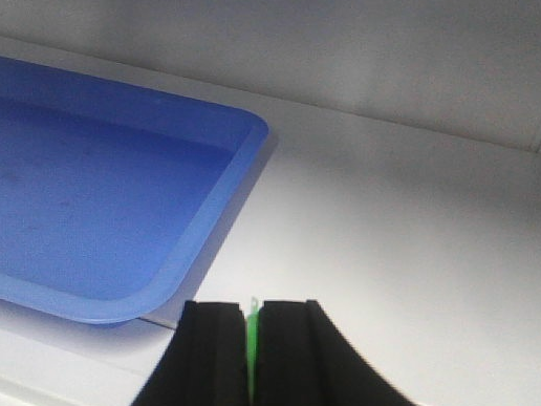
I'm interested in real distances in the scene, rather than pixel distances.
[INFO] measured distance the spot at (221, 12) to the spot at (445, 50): 0.229 meters
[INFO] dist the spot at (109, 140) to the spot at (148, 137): 0.032 meters
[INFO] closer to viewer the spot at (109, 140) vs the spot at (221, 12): the spot at (109, 140)
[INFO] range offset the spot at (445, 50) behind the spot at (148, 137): 0.075 meters
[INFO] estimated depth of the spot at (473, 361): 0.276 meters
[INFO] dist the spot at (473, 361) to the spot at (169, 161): 0.254 meters
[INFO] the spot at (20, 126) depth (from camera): 0.419 meters
